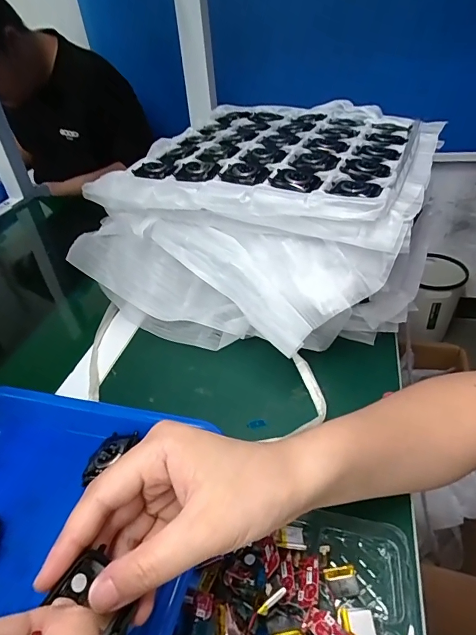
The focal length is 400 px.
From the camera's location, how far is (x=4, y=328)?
170.0 centimetres

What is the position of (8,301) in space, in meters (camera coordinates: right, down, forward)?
(-0.915, -0.062, 1.608)

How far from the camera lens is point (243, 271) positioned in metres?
0.39

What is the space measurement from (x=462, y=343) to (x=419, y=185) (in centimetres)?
110.8

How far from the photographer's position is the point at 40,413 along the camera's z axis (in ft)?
1.17

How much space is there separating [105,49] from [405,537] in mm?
1378

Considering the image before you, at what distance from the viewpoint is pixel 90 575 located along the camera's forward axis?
0.606 feet

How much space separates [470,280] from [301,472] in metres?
1.21

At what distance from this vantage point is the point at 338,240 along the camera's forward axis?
1.188 feet

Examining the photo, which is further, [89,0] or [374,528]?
[89,0]

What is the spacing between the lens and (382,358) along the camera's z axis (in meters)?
0.42

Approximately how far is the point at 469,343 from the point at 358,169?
1128 millimetres

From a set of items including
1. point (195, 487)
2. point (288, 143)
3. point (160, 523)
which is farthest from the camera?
point (288, 143)

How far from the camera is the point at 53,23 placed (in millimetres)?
1152

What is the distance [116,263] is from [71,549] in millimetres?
329

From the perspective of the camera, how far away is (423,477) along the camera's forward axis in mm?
279

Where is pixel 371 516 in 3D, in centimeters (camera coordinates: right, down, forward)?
(9.3, 13.8, 27.9)

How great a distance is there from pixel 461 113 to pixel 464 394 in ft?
2.12

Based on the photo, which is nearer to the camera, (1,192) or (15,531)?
(15,531)

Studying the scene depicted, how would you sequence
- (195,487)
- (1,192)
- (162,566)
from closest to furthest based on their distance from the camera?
(162,566) → (195,487) → (1,192)

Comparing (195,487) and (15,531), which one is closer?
(195,487)

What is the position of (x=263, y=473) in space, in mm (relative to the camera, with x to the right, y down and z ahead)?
(13, 79, 205)

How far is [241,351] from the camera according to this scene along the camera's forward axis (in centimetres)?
43.1
